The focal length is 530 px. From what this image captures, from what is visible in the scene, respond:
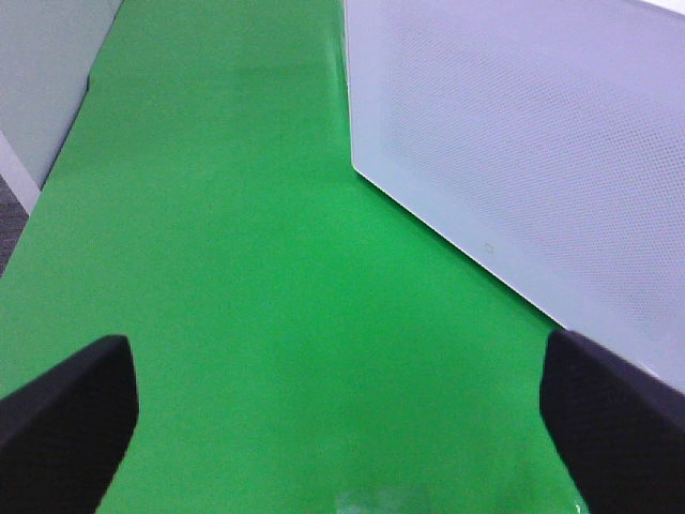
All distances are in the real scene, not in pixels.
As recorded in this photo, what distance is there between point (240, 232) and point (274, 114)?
0.197 metres

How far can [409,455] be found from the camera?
363 millimetres

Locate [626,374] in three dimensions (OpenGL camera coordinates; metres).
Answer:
(0.052, -0.025, -0.097)

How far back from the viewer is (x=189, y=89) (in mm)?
696

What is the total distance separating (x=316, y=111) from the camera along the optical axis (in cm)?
64.6

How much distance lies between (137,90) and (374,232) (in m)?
0.403

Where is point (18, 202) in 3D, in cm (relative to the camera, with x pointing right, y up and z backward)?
(-35.7, 3.4, -59.2)

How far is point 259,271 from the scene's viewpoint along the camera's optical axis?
0.483m

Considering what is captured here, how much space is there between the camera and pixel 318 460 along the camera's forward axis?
1.199 feet

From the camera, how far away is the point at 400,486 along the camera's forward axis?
35.0 centimetres

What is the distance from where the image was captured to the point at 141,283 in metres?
0.481

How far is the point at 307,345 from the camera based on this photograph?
0.428m

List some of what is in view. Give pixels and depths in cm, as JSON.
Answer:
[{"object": "white dotted microwave panel", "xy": [535, 139], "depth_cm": 33.8}]

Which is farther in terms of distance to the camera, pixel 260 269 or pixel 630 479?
pixel 260 269

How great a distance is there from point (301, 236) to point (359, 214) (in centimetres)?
6.2

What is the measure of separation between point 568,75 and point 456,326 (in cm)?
21.5

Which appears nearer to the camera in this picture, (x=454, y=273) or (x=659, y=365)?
(x=659, y=365)

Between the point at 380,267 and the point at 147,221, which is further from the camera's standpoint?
the point at 147,221
